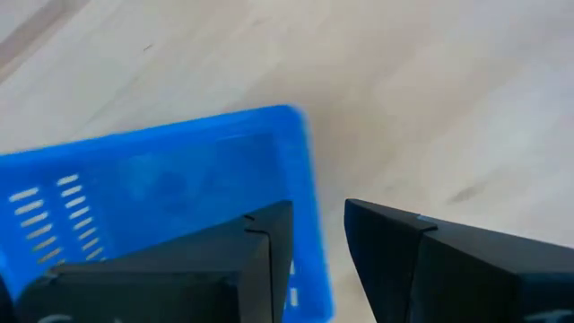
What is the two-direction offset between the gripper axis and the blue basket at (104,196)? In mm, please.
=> 128 millimetres left / 26 millimetres down.
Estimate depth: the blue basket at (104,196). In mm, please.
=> 183 millimetres.
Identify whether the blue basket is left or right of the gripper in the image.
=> Left.
